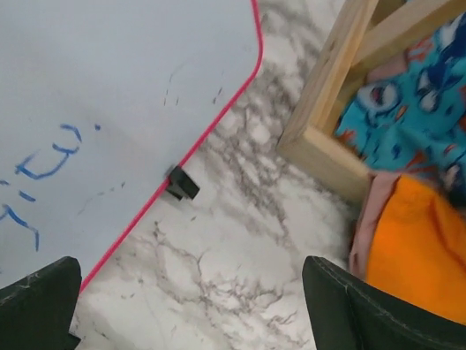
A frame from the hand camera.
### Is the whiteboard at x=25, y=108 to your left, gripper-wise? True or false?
True

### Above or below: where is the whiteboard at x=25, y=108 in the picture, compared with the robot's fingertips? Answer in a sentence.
The whiteboard at x=25, y=108 appears above the robot's fingertips in the picture.

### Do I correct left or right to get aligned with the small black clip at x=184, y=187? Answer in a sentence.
To bring the tool in line with the small black clip at x=184, y=187, nudge it left.

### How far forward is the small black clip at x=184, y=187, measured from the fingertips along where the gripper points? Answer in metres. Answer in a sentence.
The approach-axis offset between the TCP and the small black clip at x=184, y=187 is 0.142 m.

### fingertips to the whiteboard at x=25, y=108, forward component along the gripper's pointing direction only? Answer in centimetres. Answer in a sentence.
The forward distance from the fingertips along the gripper's pointing direction to the whiteboard at x=25, y=108 is 9.9 cm.

